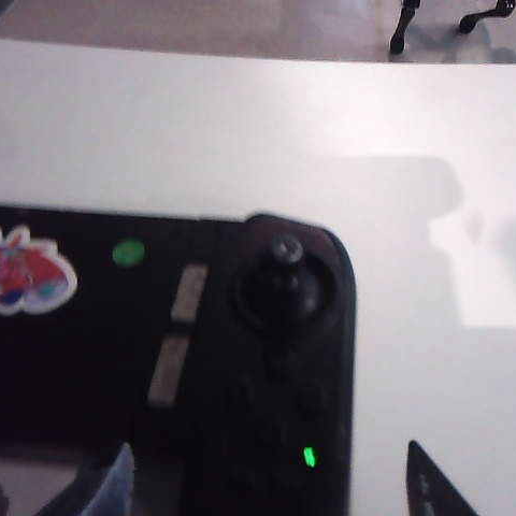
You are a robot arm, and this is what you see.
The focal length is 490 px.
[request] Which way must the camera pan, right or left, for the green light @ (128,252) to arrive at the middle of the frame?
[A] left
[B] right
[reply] A
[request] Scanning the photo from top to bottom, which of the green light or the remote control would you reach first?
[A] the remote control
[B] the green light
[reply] B
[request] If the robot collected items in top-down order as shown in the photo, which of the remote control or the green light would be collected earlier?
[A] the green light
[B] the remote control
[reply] A
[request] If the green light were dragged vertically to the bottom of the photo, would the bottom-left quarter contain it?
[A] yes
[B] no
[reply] A
